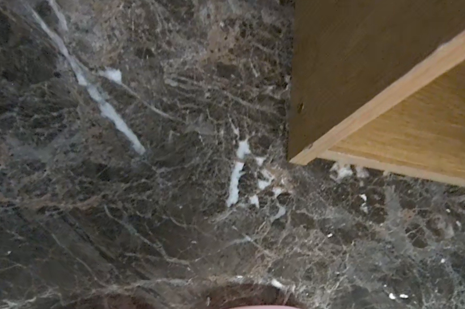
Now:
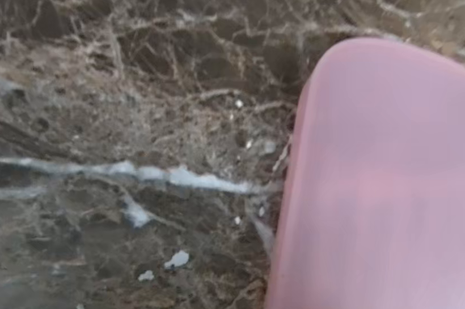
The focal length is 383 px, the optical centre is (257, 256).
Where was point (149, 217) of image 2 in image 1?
out of view
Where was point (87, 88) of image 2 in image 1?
out of view
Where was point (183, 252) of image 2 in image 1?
out of view
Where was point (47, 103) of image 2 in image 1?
out of view
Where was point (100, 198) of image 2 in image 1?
out of view
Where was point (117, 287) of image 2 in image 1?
out of view
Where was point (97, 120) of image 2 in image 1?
out of view
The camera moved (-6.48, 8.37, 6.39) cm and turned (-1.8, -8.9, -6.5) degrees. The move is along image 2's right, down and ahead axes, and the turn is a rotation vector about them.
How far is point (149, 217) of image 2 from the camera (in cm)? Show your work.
Same point in image 1: out of view, so can't triangulate
Estimated depth ≈ 13.2 cm
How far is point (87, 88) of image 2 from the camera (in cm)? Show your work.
Same point in image 1: out of view, so can't triangulate
Estimated depth ≈ 13.0 cm
